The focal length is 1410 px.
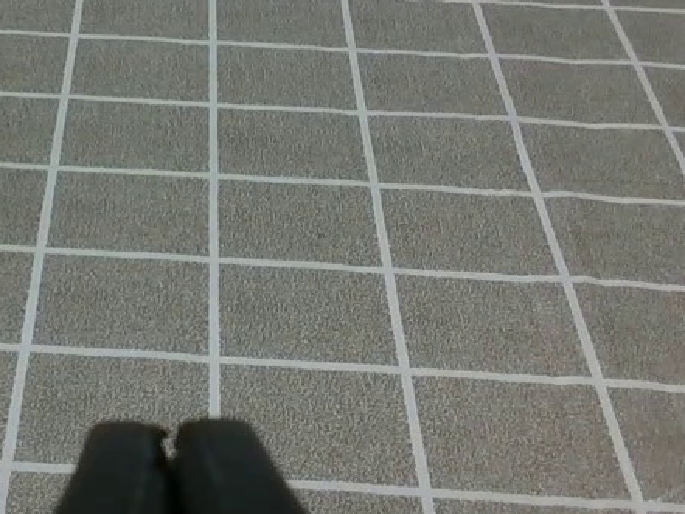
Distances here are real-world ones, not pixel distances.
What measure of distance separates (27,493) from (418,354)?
0.360 ft

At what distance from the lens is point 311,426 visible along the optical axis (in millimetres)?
348

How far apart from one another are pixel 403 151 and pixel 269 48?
0.230ft

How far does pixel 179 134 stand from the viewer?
43.7cm

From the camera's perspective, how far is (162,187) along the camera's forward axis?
41.6 cm

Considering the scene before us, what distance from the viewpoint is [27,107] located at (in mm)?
438

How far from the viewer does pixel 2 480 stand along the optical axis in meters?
0.32

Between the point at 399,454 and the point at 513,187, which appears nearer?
the point at 399,454

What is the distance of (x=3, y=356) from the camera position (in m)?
0.35

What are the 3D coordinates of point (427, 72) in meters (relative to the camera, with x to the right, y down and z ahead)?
(0.029, -0.063, 0.483)

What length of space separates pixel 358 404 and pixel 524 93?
0.533ft

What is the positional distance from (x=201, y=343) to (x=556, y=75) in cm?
18.5

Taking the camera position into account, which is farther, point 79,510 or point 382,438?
point 382,438

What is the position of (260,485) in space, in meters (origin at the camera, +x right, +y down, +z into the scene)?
(-0.006, 0.016, 0.103)

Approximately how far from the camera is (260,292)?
38.4 centimetres

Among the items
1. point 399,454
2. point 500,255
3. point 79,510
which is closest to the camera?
point 79,510

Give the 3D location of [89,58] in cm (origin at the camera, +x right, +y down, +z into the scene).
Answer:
(-8.5, -6.7, 46.6)

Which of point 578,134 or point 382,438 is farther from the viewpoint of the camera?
point 578,134

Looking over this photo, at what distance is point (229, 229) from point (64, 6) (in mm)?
137

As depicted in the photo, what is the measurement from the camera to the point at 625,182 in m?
0.45

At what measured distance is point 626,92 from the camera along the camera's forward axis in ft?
1.60

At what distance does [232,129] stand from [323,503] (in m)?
0.15

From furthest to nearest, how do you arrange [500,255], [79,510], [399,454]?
[500,255] > [399,454] > [79,510]
